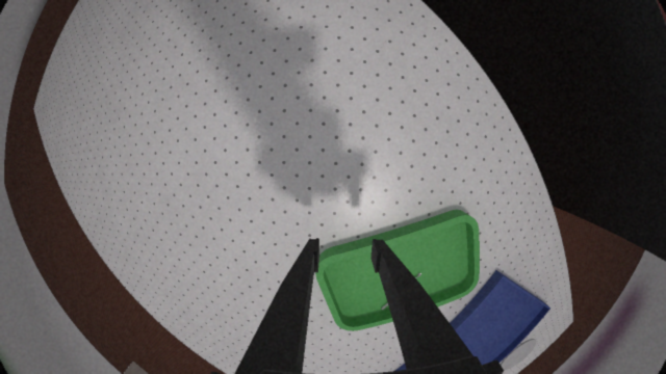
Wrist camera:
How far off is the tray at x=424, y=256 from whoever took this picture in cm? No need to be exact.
It's about 22 cm away.

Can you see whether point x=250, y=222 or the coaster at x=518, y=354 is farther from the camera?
The coaster at x=518, y=354 is further.

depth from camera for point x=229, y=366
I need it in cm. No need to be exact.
Roughly 27 cm.

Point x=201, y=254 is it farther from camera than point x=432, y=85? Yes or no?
yes

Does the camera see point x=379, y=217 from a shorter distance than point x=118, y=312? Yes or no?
yes

